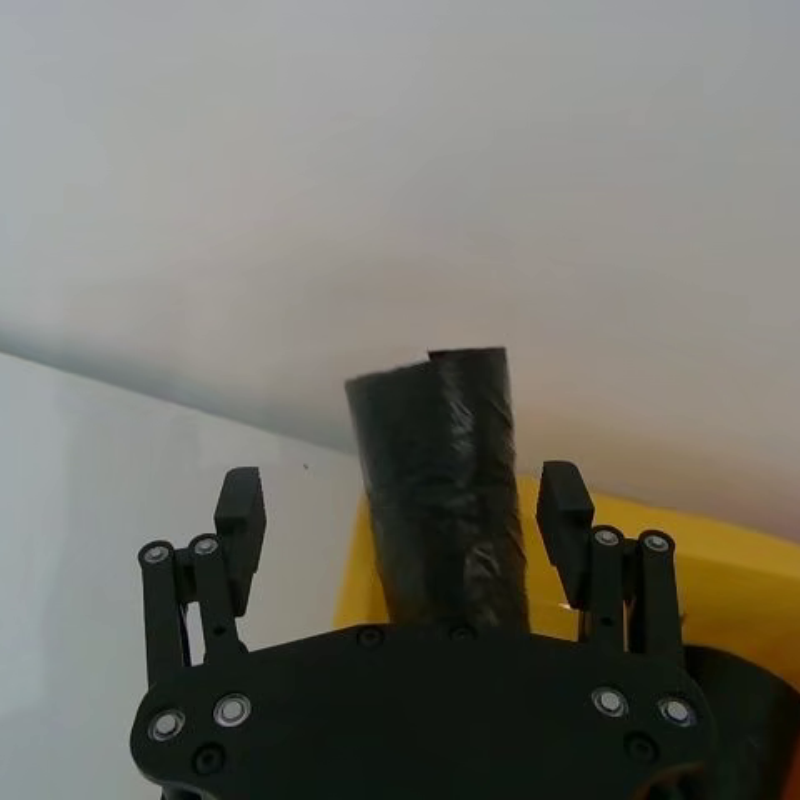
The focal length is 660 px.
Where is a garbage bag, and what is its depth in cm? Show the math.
Location: (437, 449)
Edges: (369, 502), (515, 488)
Apparent size = √((515 − 369)² + (502 − 488)²) = 147 px
Physical size ≈ 4.2 cm
Depth = focal length × physical size / apparent size = 660 × 4.2 / 147 = 18.9 cm
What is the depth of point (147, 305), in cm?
28.4
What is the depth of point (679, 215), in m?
0.185
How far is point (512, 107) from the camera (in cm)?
17.4
